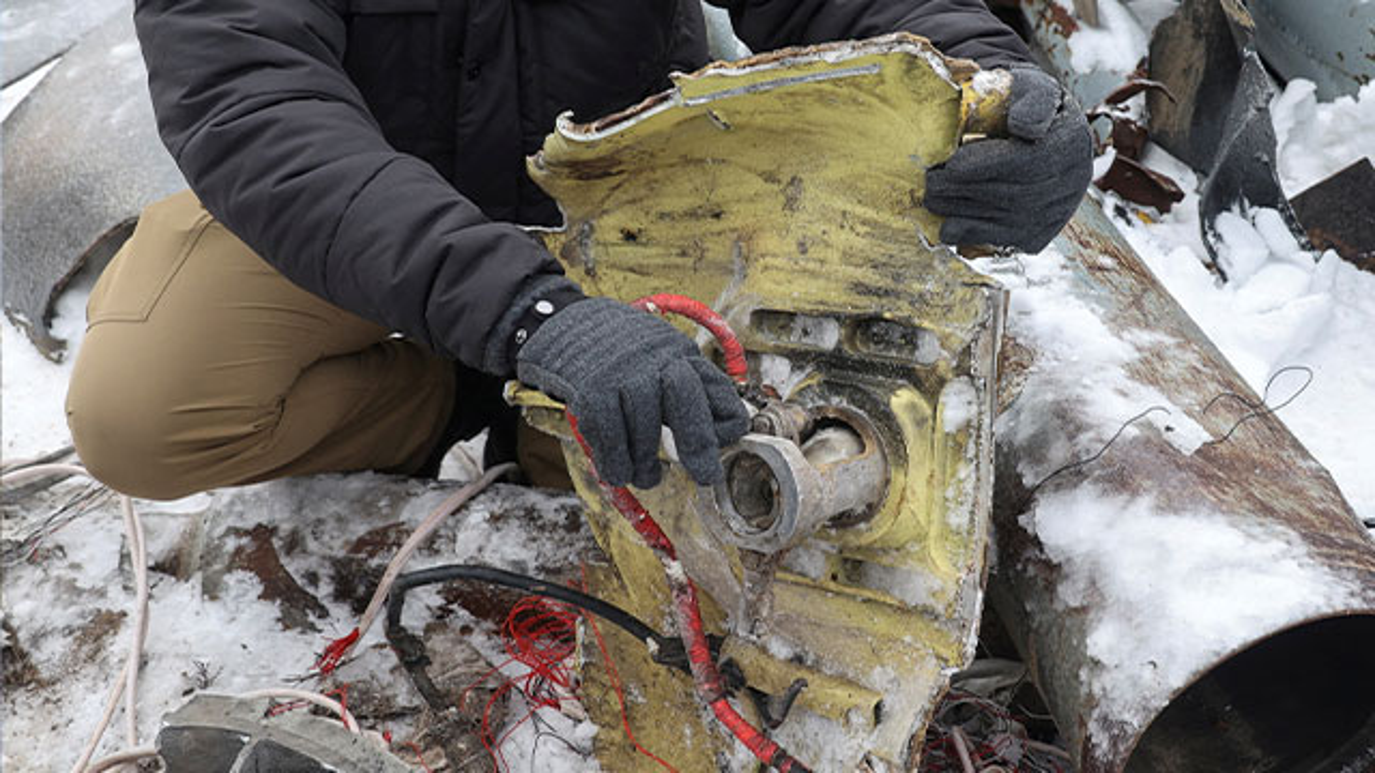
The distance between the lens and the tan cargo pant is 5 ft.
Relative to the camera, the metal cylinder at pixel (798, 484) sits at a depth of 4 ft.
